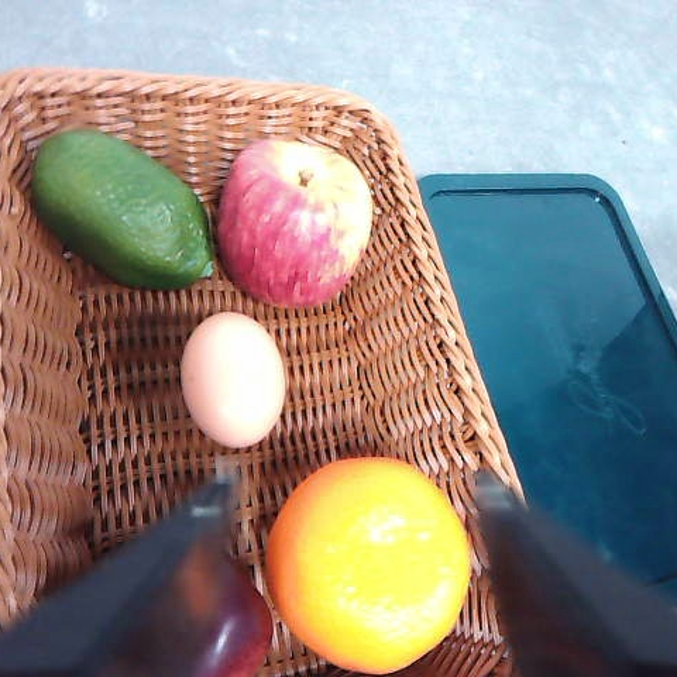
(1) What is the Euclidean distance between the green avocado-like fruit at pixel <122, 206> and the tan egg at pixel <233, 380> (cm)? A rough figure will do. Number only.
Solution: 9
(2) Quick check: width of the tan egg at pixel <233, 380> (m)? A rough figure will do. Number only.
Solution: 0.04
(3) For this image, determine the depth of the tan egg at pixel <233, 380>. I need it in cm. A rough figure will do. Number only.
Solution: 26
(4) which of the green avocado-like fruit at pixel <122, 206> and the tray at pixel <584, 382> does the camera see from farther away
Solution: tray
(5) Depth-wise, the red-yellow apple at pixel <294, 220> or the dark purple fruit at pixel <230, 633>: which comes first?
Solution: dark purple fruit
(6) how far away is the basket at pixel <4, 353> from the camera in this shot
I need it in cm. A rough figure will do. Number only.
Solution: 23
